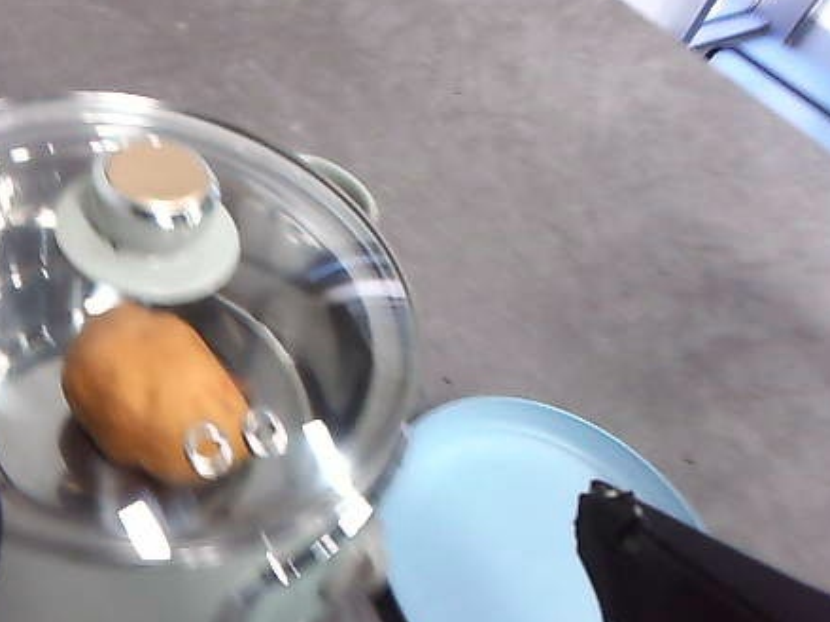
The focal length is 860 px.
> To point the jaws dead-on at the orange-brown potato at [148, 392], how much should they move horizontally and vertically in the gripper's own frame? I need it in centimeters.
Move the gripper 6.2 cm left and 7.7 cm down.
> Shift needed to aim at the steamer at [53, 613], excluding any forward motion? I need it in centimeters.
Shift it 8.6 cm left and 12.8 cm down.
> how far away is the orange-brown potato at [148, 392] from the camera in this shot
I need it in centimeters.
Maybe 36.4 cm.
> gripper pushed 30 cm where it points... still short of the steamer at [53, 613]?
No
